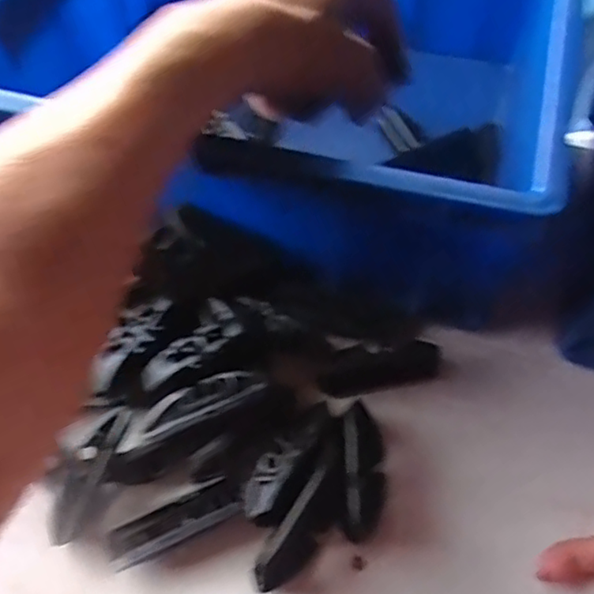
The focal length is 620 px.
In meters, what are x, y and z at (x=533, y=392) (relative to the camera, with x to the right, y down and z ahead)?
(0.137, 0.056, 0.360)

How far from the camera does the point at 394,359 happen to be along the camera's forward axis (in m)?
0.36

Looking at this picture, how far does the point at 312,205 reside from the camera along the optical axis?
324mm

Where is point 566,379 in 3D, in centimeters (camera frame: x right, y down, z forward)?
(15.6, 4.8, 36.1)

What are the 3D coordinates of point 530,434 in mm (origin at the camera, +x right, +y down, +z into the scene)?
(130, 77, 348)

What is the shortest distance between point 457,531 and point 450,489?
22mm

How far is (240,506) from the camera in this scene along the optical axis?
0.32 meters

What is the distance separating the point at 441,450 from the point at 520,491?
0.149 feet

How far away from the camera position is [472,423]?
350 mm

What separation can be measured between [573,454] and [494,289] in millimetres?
100

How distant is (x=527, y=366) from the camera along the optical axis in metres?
0.37

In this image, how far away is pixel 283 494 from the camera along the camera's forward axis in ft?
1.04

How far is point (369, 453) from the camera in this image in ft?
1.06

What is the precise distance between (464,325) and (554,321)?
51mm

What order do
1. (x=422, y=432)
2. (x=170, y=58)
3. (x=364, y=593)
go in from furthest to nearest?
(x=422, y=432), (x=364, y=593), (x=170, y=58)

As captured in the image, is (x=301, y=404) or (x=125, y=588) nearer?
(x=125, y=588)

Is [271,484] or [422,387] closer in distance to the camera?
[271,484]

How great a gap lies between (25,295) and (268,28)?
0.15 metres

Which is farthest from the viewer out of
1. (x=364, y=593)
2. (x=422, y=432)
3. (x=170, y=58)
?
(x=422, y=432)

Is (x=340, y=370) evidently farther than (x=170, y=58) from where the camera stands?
Yes

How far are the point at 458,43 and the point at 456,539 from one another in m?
0.37

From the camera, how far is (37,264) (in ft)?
0.64

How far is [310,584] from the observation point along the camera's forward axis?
307 mm
